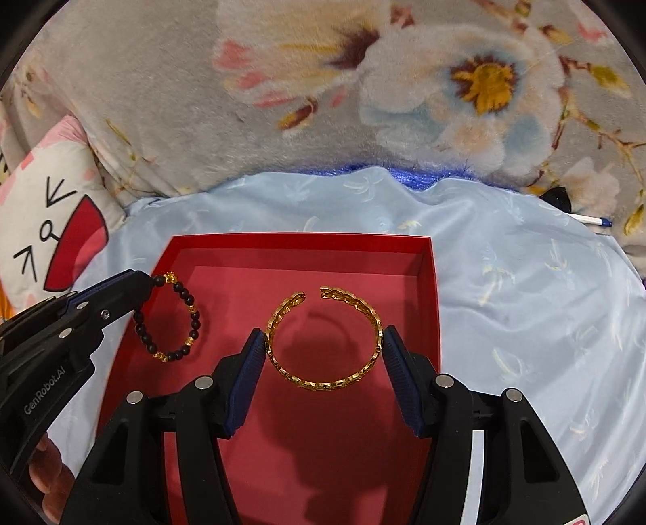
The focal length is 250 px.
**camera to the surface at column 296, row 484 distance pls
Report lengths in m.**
0.126 m.

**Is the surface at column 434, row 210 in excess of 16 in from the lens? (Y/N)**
N.

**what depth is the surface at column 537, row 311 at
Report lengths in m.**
0.158 m.

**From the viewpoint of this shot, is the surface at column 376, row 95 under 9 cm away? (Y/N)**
N.

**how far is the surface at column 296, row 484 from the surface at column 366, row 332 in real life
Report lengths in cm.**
12.8 cm.

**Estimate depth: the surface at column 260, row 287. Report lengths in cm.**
22.5 cm.

